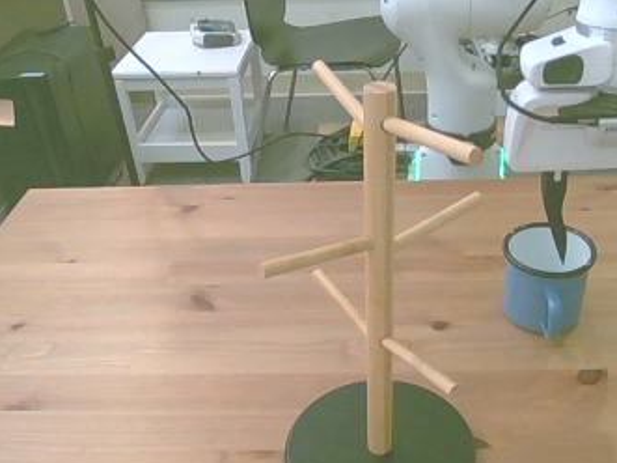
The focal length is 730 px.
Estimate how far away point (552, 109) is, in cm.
61.5
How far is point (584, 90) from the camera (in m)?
0.59
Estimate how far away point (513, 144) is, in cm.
62.7
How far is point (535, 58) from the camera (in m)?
0.59
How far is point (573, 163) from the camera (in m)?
0.63
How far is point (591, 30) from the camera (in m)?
0.57
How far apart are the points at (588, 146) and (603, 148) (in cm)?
1.3
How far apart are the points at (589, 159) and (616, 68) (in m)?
0.09
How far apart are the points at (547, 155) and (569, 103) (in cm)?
5.0
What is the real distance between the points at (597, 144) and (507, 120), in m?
0.08
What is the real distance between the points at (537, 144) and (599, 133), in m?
0.05
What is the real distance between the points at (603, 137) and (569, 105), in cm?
4.2
